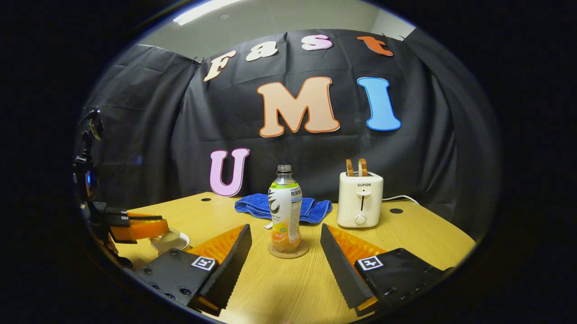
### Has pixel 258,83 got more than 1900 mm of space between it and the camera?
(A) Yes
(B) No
B

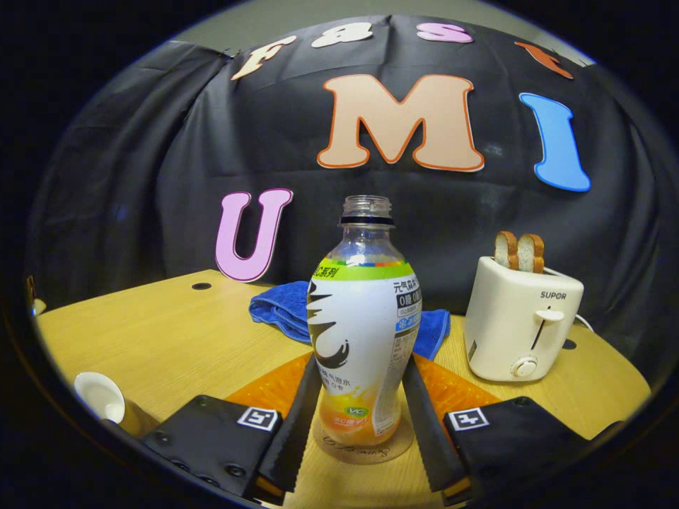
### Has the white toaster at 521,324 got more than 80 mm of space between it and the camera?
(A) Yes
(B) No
A

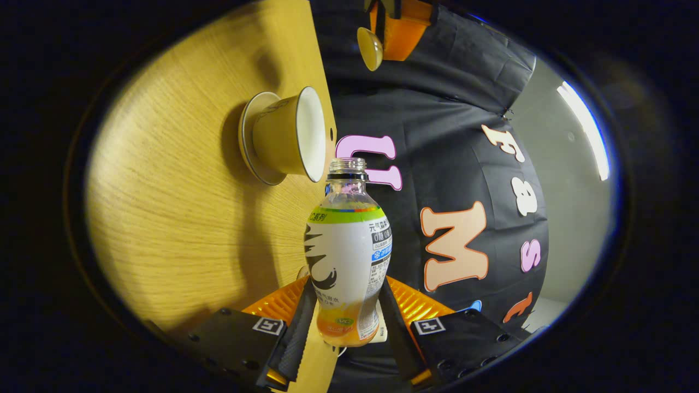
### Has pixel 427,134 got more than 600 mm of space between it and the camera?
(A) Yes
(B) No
A

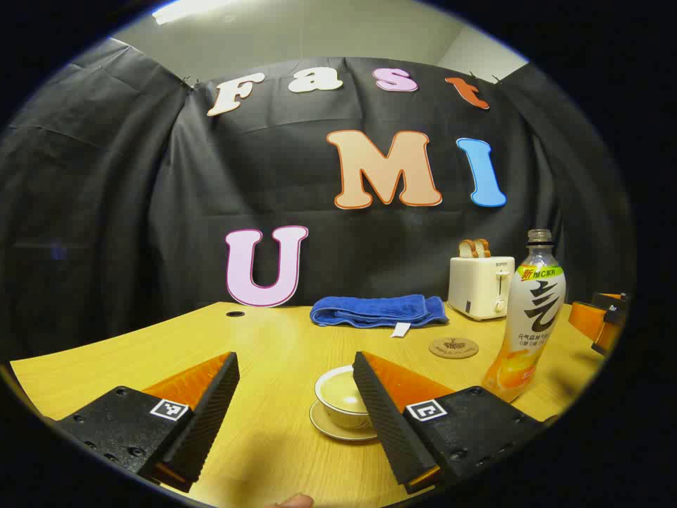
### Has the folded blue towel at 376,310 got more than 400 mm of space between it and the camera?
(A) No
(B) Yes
B

